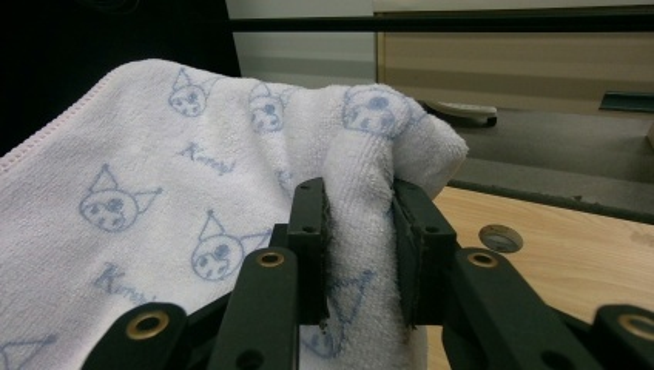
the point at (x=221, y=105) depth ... 138 mm
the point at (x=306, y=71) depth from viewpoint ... 1512 mm
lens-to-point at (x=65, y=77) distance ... 981 mm
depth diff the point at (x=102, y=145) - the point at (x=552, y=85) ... -1042 mm
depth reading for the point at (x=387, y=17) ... 1085 mm
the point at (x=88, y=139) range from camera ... 125 mm
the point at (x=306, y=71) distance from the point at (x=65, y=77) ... 883 mm
